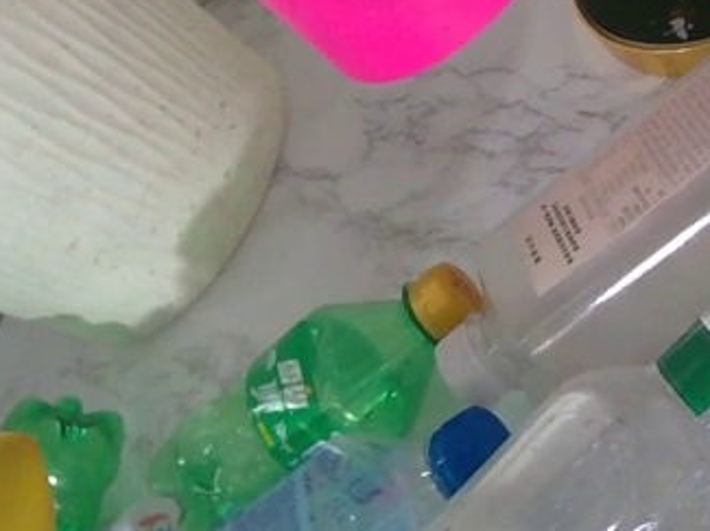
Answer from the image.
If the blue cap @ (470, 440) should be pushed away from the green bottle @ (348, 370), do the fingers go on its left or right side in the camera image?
left
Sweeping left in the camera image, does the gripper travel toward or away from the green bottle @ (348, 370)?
toward
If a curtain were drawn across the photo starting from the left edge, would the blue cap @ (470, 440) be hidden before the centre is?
no
